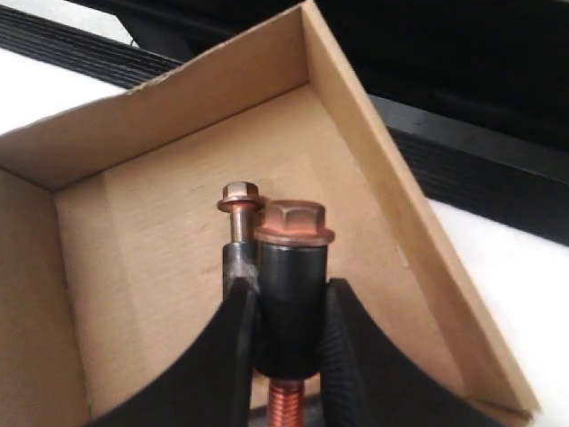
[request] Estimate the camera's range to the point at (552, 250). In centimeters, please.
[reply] I'd estimate 17.1 centimeters.
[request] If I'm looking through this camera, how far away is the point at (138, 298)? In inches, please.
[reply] Around 7.5 inches.
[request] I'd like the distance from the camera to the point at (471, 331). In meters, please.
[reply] 0.132 meters from the camera.
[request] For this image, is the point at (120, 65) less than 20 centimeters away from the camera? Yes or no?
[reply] no
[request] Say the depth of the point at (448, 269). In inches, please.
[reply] The camera is 5.0 inches from the point at (448, 269).
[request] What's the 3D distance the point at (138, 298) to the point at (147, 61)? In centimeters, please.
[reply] Close to 12.7 centimeters.
